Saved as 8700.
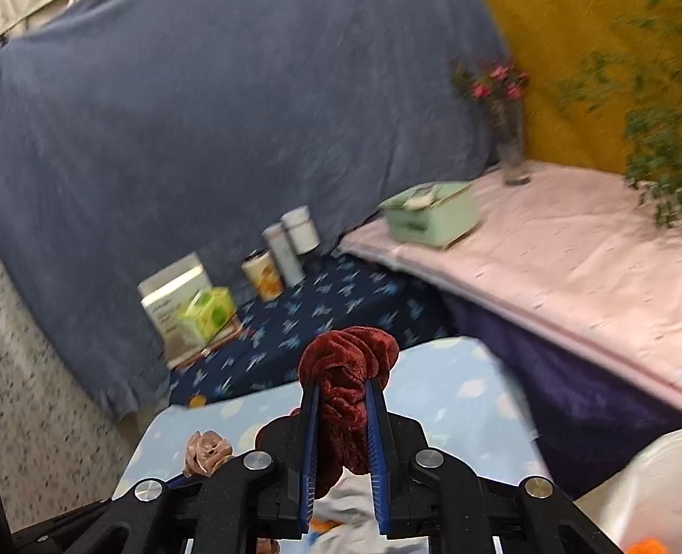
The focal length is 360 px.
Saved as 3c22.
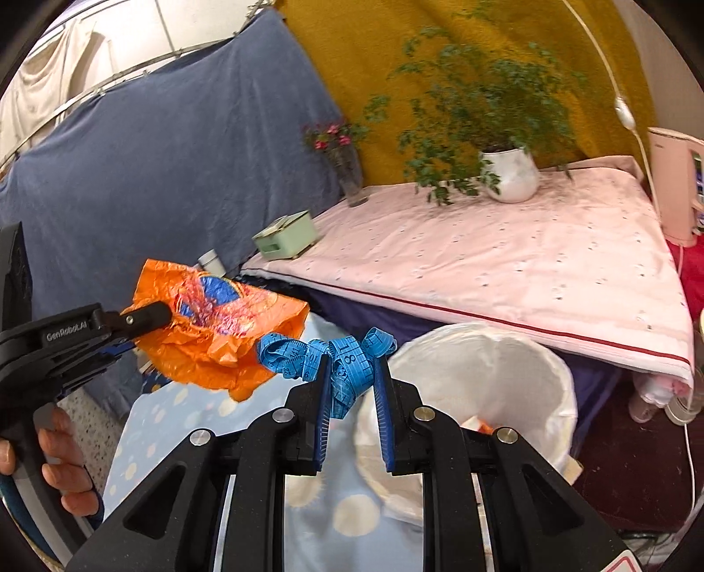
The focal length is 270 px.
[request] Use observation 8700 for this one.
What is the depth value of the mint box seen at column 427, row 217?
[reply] The camera is 71.6 cm from the mint box seen at column 427, row 217.
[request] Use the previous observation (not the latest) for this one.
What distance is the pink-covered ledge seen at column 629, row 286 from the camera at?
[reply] Approximately 41.4 cm.
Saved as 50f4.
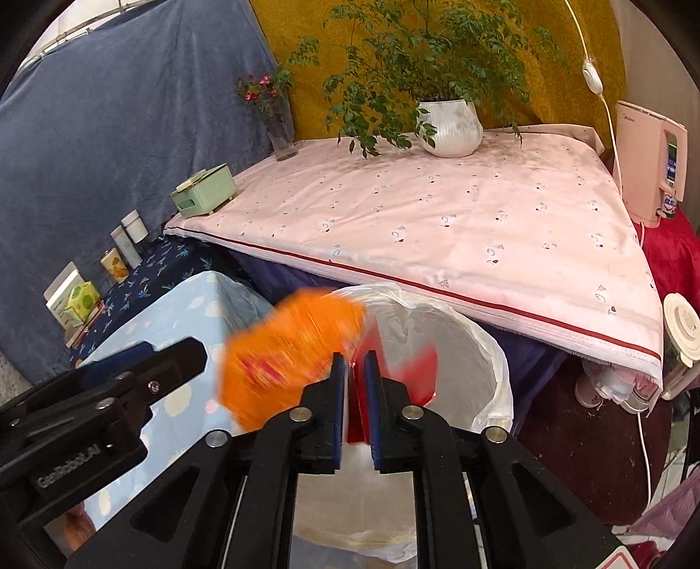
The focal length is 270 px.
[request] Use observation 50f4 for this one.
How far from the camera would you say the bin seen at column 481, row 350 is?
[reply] About 20.9 cm from the camera.
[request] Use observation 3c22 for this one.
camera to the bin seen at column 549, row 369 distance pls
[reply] Roughly 23.8 cm.
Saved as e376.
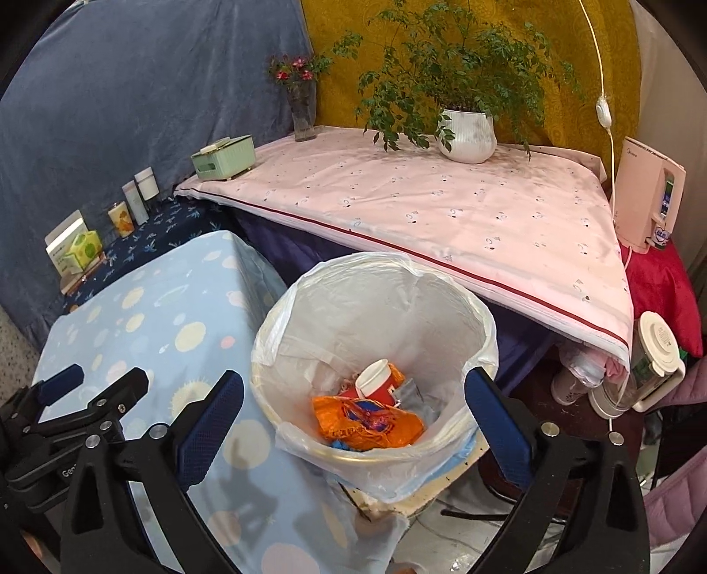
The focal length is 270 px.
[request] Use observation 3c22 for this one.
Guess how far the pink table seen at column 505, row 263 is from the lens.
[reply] The camera is 39.6 cm from the pink table seen at column 505, row 263.
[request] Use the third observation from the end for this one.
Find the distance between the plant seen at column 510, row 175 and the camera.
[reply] About 51.7 cm from the camera.
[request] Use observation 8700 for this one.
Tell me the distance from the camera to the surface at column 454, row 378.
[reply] That's 46.5 cm.
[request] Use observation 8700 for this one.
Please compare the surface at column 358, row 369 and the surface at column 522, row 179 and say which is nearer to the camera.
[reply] The surface at column 358, row 369 is nearer.
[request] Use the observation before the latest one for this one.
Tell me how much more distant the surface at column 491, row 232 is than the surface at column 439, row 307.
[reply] The surface at column 491, row 232 is 4.3 cm farther back.
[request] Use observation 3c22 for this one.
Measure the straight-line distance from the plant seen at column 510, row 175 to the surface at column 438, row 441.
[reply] I get 65.2 cm.
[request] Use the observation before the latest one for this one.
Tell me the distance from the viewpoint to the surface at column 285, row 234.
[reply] Estimated at 41.5 cm.
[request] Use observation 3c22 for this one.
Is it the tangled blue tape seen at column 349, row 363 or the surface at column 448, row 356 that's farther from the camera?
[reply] It's the surface at column 448, row 356.
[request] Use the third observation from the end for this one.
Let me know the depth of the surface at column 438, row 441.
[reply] It's roughly 6.5 cm from the lens.
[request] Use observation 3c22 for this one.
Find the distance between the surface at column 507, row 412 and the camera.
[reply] 35.8 cm or so.
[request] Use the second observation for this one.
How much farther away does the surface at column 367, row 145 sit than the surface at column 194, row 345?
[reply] 94.1 cm farther.
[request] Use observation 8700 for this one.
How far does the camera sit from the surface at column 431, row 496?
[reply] The camera is 6.2 cm from the surface at column 431, row 496.
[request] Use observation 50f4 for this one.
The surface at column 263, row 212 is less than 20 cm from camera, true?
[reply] no
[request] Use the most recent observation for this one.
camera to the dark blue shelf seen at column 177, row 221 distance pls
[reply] Its depth is about 74.8 cm.
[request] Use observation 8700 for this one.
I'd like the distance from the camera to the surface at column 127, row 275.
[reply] I'd estimate 90.8 cm.
